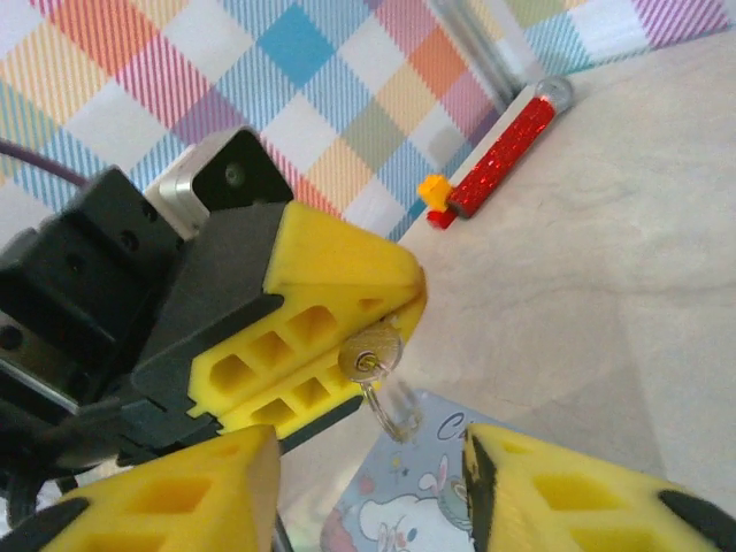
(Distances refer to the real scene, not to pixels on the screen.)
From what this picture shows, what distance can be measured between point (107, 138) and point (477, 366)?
532 millimetres

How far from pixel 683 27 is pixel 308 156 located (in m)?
0.51

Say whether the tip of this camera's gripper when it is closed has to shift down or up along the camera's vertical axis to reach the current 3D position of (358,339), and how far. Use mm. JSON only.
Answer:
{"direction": "up", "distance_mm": 20}

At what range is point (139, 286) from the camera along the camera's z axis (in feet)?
0.43

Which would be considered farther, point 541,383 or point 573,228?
point 573,228

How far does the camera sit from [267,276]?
0.10m

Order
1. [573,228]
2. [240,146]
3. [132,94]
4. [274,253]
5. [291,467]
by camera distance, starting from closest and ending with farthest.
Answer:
[274,253] → [240,146] → [573,228] → [291,467] → [132,94]

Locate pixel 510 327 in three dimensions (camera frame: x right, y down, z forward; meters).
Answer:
(0.138, 0.046, 0.423)

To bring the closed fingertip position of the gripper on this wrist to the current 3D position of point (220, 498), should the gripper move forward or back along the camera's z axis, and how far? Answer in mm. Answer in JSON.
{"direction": "back", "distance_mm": 28}

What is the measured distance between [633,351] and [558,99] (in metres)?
0.39

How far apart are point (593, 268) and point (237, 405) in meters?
0.37

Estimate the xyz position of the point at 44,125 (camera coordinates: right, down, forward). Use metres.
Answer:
(-0.389, -0.185, 0.547)

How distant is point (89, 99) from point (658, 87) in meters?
0.68

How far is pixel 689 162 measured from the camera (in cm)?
40.2

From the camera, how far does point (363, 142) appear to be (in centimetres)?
72.7

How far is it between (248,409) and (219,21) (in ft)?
2.13

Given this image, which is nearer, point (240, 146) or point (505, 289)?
point (240, 146)

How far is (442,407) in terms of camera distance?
1.020 ft

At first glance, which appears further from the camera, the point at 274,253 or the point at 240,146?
the point at 240,146

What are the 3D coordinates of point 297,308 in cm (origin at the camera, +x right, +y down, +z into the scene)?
(-1.4, 0.7, 10.0)

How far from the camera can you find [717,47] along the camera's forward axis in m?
0.48

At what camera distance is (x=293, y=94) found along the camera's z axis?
0.67 meters

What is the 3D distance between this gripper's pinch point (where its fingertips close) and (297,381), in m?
0.03

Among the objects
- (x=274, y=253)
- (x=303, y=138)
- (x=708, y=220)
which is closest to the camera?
(x=274, y=253)

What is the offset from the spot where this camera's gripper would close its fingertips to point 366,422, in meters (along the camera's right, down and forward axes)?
(0.002, 0.118, 0.383)

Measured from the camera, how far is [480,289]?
0.49 m

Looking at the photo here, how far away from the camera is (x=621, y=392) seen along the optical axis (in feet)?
1.02
